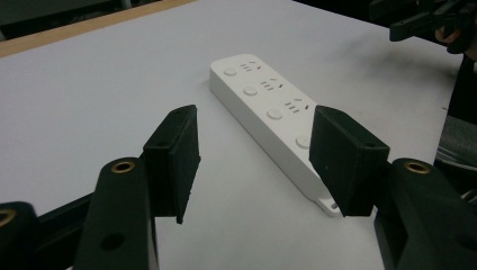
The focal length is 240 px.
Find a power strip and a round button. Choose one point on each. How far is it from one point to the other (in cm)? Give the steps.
Power strip: at (270, 107), depth ≈ 24.4 cm
Round button: at (251, 91), depth ≈ 25.7 cm
Offset in the image plane ≈ 2.6 cm
Depth offset = 25.7 - 24.4 = 1.3 cm
Straight-line distance = √(offset in the image plane² + depth offset²) = √(2.6² + 1.3²) = 2.9 cm
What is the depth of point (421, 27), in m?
0.287
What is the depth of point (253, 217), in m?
0.194
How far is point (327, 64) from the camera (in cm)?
37.6
